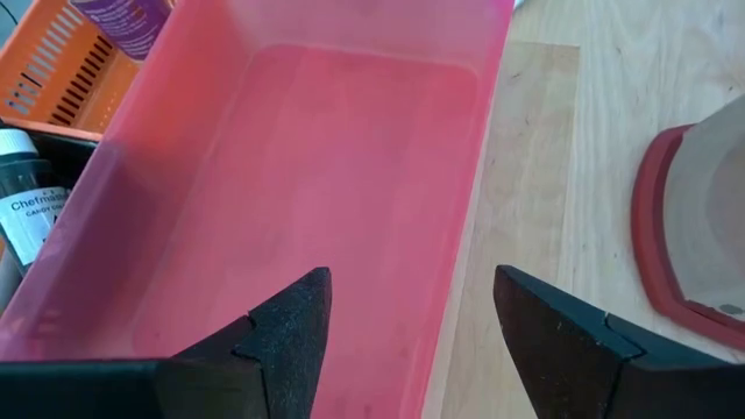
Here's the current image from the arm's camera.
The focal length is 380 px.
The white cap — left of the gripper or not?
yep
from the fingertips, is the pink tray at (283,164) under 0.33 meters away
yep
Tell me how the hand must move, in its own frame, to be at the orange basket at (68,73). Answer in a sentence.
Go 0.230 meters to the left, 0.058 meters up and 0.186 meters forward.
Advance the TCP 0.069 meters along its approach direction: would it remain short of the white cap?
yep
